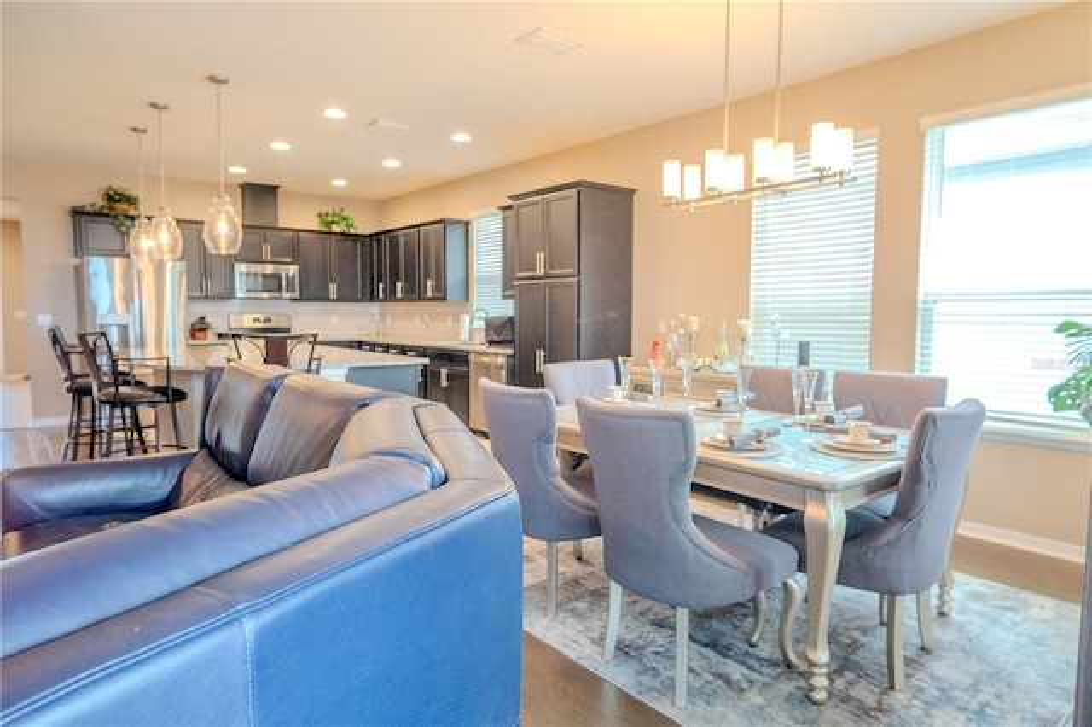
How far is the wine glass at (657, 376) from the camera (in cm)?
305.7
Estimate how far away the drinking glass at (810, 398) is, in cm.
269.7
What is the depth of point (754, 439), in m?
2.260
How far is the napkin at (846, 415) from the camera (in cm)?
264.6
